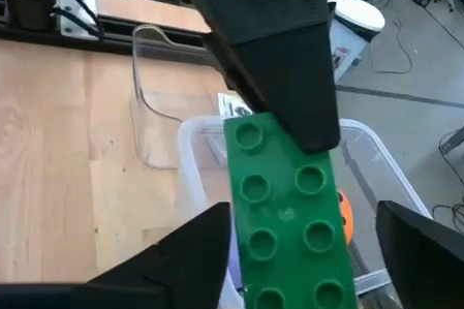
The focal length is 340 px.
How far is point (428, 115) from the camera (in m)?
2.939
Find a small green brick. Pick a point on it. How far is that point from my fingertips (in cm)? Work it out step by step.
Where the fingertips would meet: at (303, 213), depth ~ 10.9 cm
Small green brick: at (297, 275), depth ~ 9.2 cm
Forward = object depth - fingertip depth = 9.2 - 10.9 = -1.7 cm
Right of the fingertips ~ -0.3 cm
Down from the fingertips ~ 1.4 cm
Distance = sqrt(forward**2 + right**2 + down**2) = sqrt((-1.7)**2 + (-0.3)**2 + 1.4**2) = 2.2 cm
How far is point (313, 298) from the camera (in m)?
0.089
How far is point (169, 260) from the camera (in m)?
0.065
